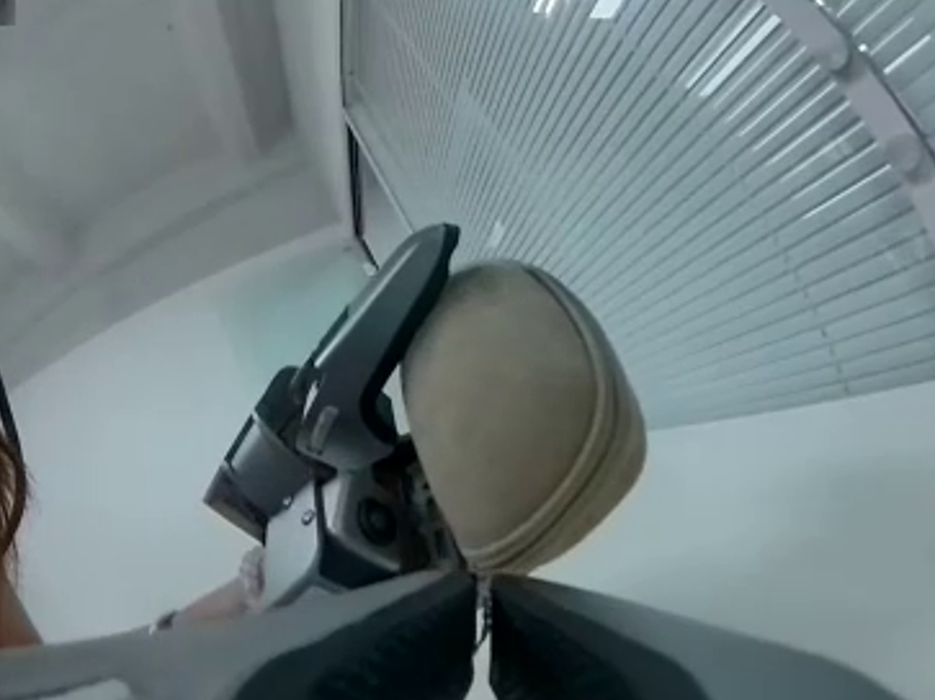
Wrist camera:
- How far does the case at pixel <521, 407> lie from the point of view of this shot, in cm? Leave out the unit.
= 11.1
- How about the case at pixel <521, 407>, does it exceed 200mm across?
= No.
